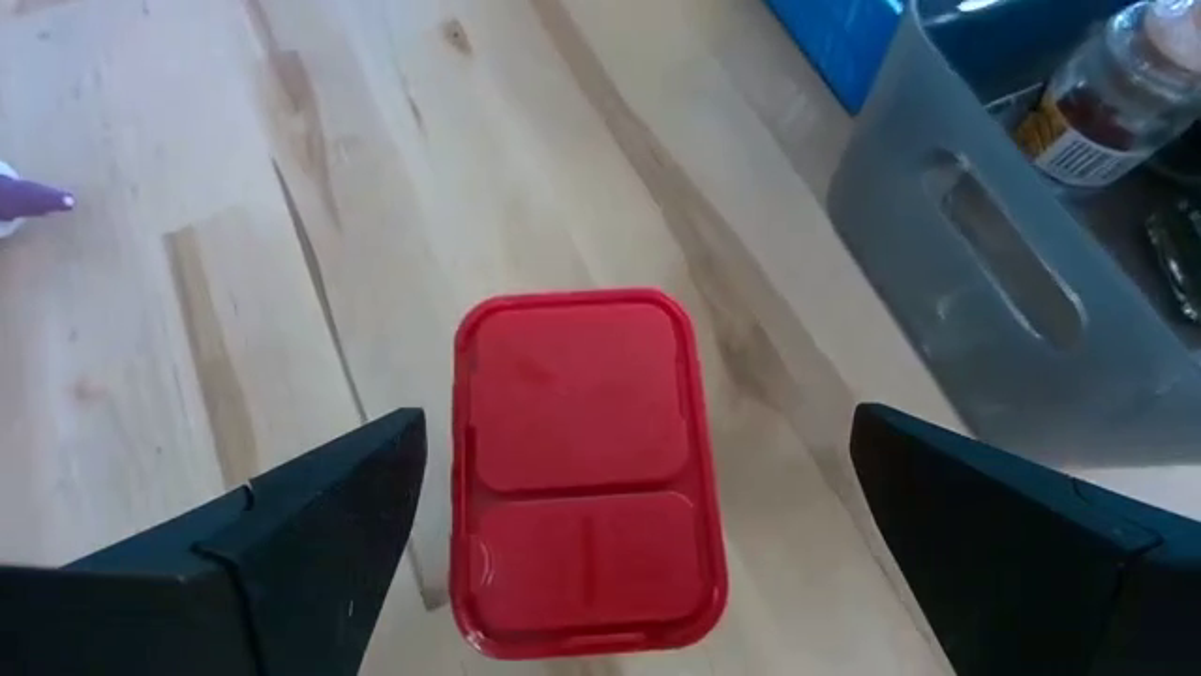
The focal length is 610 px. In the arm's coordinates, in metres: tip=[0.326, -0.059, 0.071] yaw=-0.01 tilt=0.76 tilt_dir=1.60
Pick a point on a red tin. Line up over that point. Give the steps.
Red tin: pixel (586, 470)
Going straight down, the gripper lands at: (656, 440)
Error right in the picture ≈ -0.013 m
Error up in the picture ≈ -0.005 m
Picture right, in the arm's axes = (cos(yaw), sin(yaw)) = (cos(-0.01), sin(-0.01)) = (1.000, -0.010)
Picture up, in the arm's axes = (-sin(yaw), cos(yaw)) = (0.010, 1.000)
Move = error right × picture right + error up × picture up = -0.013 × (1.000, -0.010) + (-0.005) × (0.010, 1.000) = (-0.013, -0.005) m
Goal = tip + move = (0.326, -0.059) + (-0.013, -0.005) = (0.313, -0.064) m
Distance to move = √((-0.013)² + (-0.005)²) = 0.014 m
Lined up before moving (within 0.02 m)? 0.014 < 0.02, so yes
